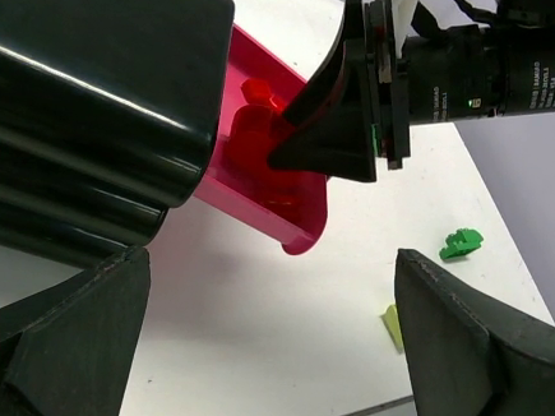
Q1. Give an estimate of the distance between the point at (93, 152) and the drawer near (285, 209). No need to be exact.
A1. I get 15cm.

Q2. Is the drawer near (285, 209) nearer than 60cm to the camera or not? Reply YES or NO.
A2. YES

Q3. At what distance from the camera does the point at (183, 379) appear? No need to be exact.
A3. Roughly 41cm.

Q4. Roughly how far is the point at (183, 379) from the point at (12, 294) in the actual scene? No need to be exact.
A4. About 15cm apart.

Q5. Find the distance between the point at (102, 130) and the camera. No need to be exact.
A5. Depth: 28cm.

Q6. Estimate the real-world distance between the point at (134, 200) and the point at (66, 119). No need to be exact.
A6. 7cm or so.

Q7. Along the viewing direction, how far away is the point at (12, 294)? No need to be exact.
A7. The point at (12, 294) sits about 36cm away.

